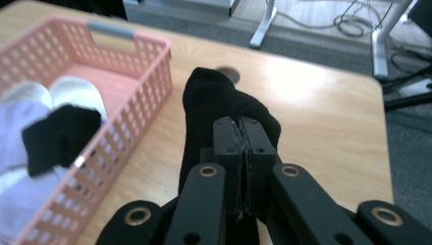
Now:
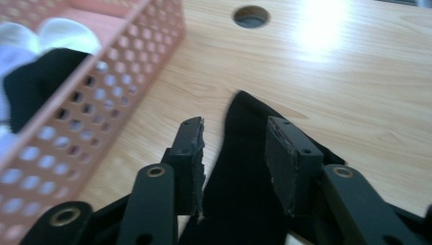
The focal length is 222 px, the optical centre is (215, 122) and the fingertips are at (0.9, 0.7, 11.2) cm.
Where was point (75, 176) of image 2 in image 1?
[85, 212]
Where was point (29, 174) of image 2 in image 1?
[57, 212]
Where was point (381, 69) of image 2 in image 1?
[321, 123]
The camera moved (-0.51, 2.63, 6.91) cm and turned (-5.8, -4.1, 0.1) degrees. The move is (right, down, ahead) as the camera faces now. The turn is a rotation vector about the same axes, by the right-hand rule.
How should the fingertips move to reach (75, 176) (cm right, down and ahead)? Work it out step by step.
In image 1: (85, 212)
Lens distortion: small
Without the rotation = (85, 212) rotated by (5.8, 4.1, -0.1) degrees = (110, 184)
Disparity in x = 110 − 75 = 35 px
Pixels from centre = 110 − 215 = -105 px
Depth = (focal length × move right − pixels from centre × move ahead) / disparity = (222 × (-0.51) − (-105) × 6.91) / 35 = (-113.22 − (-725.55)) / 35 = 612.33 / 35 = 17.5 cm
Right of the camera = (x − centre x) × depth / focal length = (75 − 215) × 17.5 / 222 = -11.0 cm
Down from the camera = (y − centre y) × depth / focal length = (176 − 122) × 17.5 / 222 = 4.3 cm
From the fingertips = (right, down, depth) − fingertips = (-11.0, 4.3, 17.5) − (0.9, 0.7, 11.2) = (-11.9, 3.6, 6.3) cm
Between the fingers? no
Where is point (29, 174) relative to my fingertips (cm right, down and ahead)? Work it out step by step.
In image 1: (57, 212)
Lens distortion: small
Without the rotation = (57, 212) rotated by (5.8, 4.1, -0.1) degrees = (85, 184)
Disparity in x = 85 − 29 = 56 px
Pixels from centre = 85 − 215 = -130 px
Depth = (focal length × move right − pixels from centre × move ahead) / disparity = (222 × (-0.51) − (-130) × 6.91) / 56 = (-113.22 − (-898.3)) / 56 = 785.08 / 56 = 14.0 cm
Right of the camera ≈ -11.9 cm
Down from the camera ≈ 3.3 cm
From the fingertips = (right, down, depth) − fingertips = (-11.9, 3.3, 14.0) − (0.9, 0.7, 11.2) = (-12.8, 2.6, 2.8) cm
Between the fingers? no
